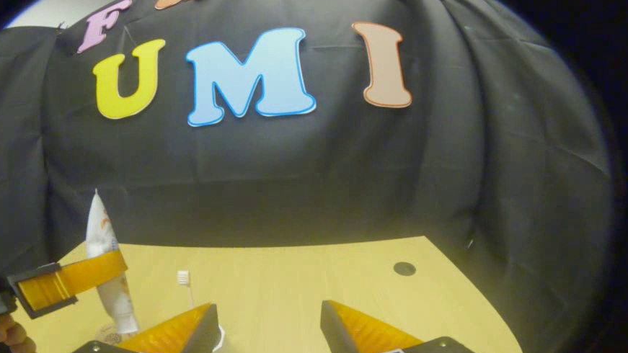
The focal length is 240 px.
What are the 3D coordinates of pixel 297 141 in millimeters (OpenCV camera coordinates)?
(-40, -102, 589)

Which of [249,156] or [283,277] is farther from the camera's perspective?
[249,156]

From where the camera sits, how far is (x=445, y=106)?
58.0cm

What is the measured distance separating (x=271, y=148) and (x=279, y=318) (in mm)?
451

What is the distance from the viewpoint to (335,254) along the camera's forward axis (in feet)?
1.715

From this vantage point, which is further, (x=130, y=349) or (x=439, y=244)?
(x=439, y=244)

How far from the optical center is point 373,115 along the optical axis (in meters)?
0.582

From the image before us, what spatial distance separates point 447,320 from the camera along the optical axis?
0.283 meters

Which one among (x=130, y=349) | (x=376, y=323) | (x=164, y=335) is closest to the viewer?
(x=130, y=349)

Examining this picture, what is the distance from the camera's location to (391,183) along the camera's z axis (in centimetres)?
62.7

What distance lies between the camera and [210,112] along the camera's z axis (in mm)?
585

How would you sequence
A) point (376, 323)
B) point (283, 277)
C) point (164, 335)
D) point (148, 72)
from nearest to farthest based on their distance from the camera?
point (164, 335)
point (376, 323)
point (283, 277)
point (148, 72)

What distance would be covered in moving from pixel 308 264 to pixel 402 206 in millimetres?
339

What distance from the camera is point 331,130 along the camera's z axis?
0.585 meters

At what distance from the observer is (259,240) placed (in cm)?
62.6

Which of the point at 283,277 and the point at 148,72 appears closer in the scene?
the point at 283,277

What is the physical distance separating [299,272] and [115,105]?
85.0 centimetres

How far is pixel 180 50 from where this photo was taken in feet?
1.814

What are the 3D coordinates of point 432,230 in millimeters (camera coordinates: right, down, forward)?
(387, 173, 650)

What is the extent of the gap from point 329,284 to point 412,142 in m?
0.466

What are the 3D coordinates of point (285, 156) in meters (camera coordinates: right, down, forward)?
(-0.071, -0.059, 0.595)

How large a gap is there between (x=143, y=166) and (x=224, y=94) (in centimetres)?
36.6

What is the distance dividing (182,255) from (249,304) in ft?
0.880
